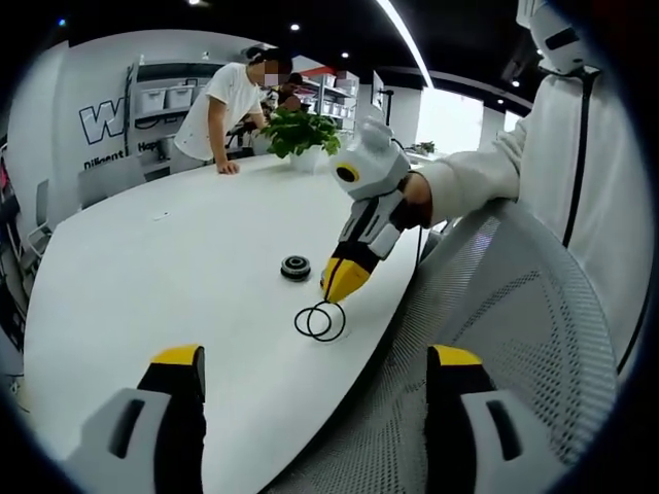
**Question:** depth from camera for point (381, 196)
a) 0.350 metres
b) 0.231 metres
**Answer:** b) 0.231 metres

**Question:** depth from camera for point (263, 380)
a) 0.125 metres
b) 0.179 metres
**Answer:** b) 0.179 metres

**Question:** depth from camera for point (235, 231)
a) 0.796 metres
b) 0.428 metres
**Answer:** b) 0.428 metres

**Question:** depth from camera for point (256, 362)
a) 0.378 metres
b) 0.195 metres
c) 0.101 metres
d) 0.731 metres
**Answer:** b) 0.195 metres

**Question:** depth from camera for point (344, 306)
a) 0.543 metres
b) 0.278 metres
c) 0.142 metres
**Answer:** b) 0.278 metres

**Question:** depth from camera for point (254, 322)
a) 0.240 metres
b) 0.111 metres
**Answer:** a) 0.240 metres

